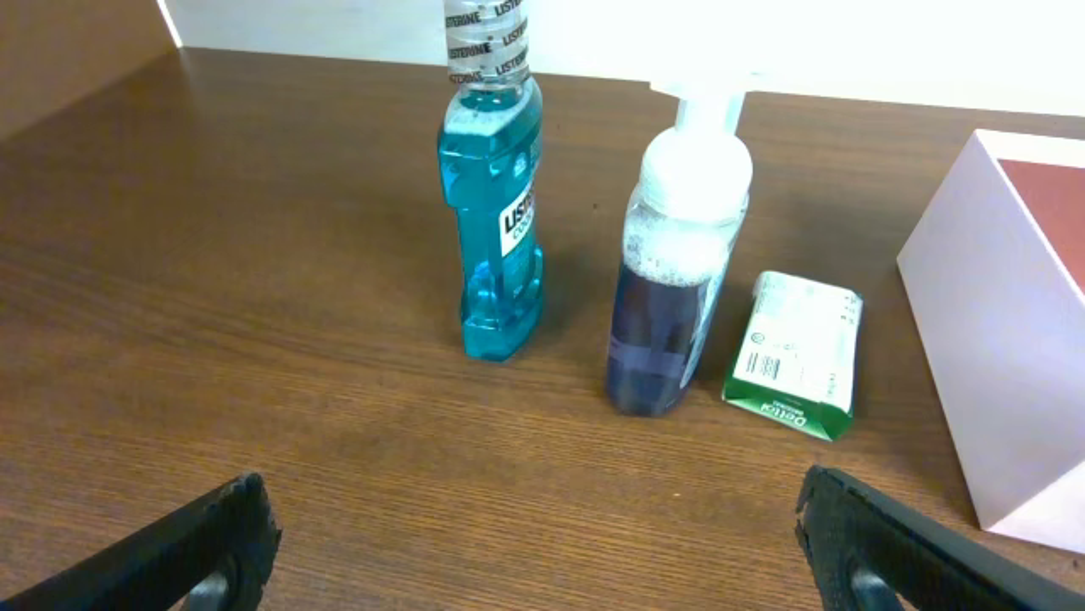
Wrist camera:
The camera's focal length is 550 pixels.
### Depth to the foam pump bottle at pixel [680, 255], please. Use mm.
205 mm

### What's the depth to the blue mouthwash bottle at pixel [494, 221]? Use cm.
23.6 cm

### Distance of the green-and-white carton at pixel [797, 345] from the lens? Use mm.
270 mm

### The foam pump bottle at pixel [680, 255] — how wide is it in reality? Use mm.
43 mm

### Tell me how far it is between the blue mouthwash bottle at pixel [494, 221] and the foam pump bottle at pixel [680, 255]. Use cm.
8.1 cm

